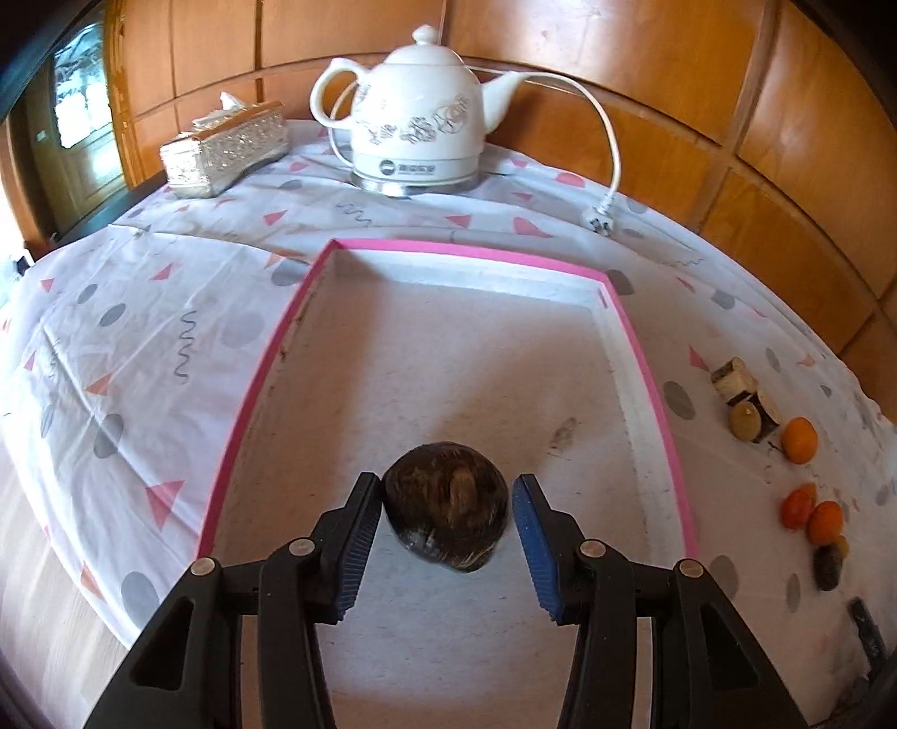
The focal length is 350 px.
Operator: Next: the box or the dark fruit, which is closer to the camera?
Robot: The nearer one is the dark fruit.
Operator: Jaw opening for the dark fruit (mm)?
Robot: That'd be about 46 millimeters.
